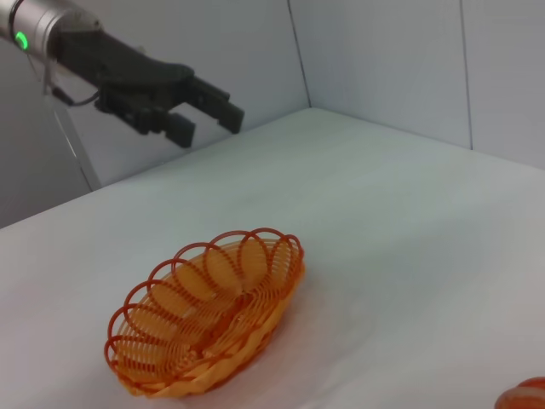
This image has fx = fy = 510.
| the surface at (281, 394) depth value | 355 millimeters |
| Euclidean the surface at (448, 150)–the surface at (281, 394) | 401 millimeters |
| the surface at (181, 273) depth value | 452 millimeters |
| the surface at (158, 230) depth value | 640 millimeters |
| measured distance the surface at (30, 272) to the surface at (181, 273) | 275 millimeters |
